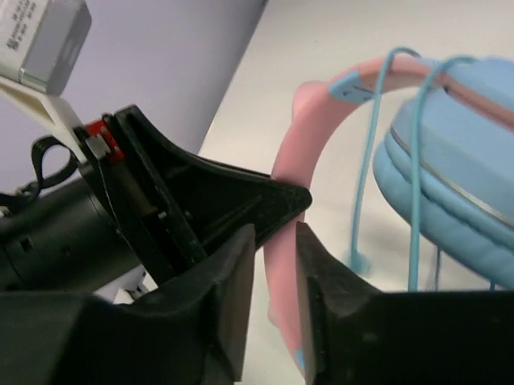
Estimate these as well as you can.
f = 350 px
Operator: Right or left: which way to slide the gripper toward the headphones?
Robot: right
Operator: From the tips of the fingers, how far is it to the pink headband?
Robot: Distance is 3.1 inches.
